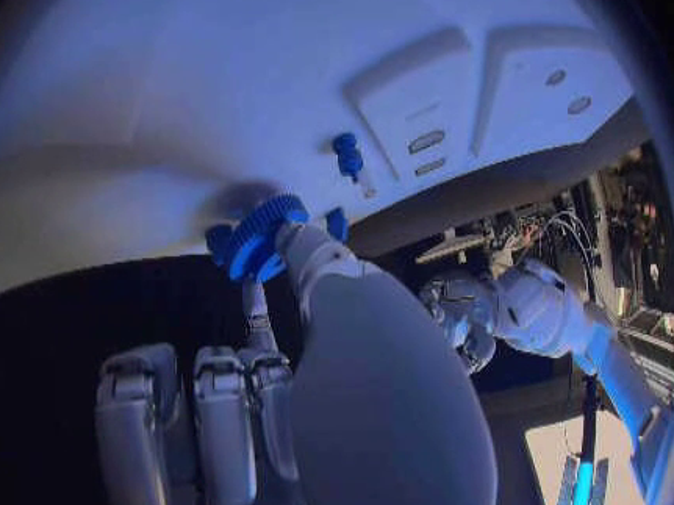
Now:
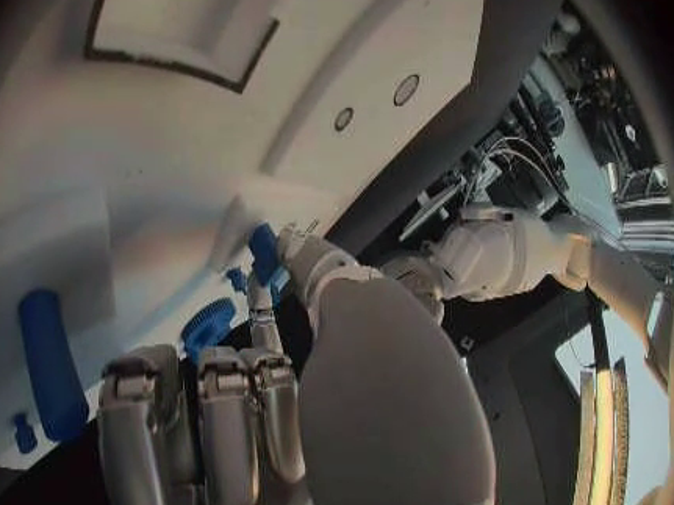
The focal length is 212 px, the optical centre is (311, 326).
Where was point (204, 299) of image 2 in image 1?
[284, 164]
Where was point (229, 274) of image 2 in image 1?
[340, 147]
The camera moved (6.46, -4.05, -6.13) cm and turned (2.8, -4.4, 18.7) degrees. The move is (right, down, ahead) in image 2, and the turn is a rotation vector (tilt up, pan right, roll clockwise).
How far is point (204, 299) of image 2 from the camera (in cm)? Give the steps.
Match in image 1: (284, 164)
Lens distortion: too large to triangulate
Depth ~ 17.0 cm
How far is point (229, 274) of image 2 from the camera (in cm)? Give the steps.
Match in image 1: (340, 147)
Lens distortion: too large to triangulate
Depth ~ 16.1 cm
